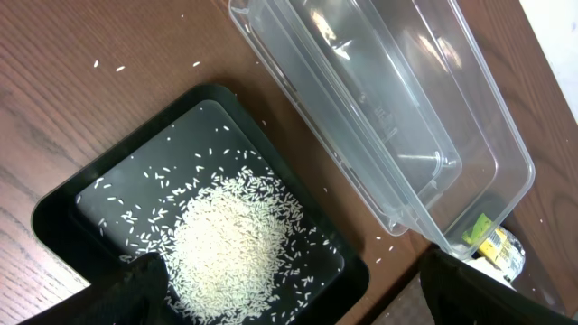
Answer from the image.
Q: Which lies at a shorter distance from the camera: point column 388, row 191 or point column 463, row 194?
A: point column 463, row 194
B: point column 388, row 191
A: B
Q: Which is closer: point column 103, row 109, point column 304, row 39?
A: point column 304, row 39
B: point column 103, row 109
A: A
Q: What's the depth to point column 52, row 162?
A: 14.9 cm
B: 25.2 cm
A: B
